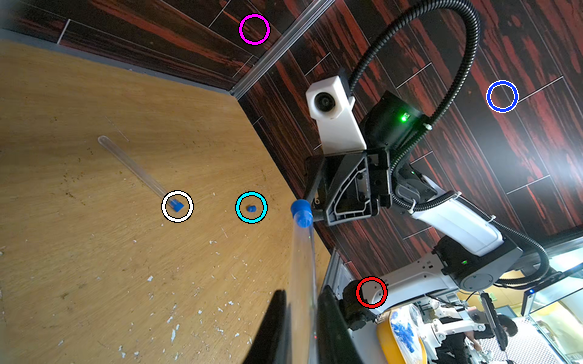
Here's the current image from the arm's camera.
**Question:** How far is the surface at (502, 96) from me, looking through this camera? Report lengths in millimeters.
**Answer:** Approximately 576 mm.

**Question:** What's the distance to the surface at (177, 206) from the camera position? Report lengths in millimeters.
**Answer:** Approximately 376 mm.

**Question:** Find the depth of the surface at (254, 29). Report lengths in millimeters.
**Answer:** Approximately 605 mm.

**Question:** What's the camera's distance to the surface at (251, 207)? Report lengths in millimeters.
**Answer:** Approximately 550 mm.

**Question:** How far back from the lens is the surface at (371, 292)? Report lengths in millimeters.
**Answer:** Approximately 503 mm.

